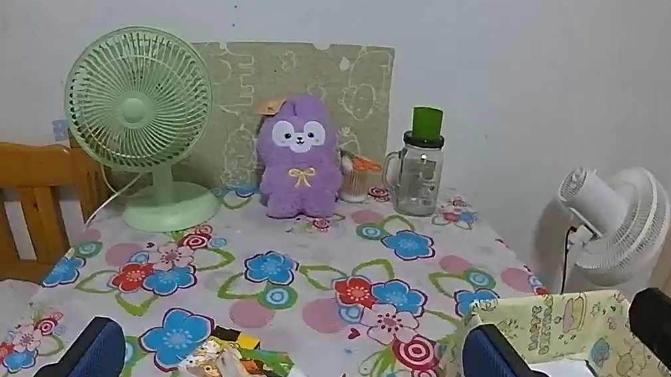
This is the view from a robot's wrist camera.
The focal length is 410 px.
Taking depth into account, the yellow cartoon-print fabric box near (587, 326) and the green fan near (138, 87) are 613 millimeters apart.
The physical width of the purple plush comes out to 133 millimeters.
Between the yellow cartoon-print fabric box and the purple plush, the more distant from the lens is the purple plush.
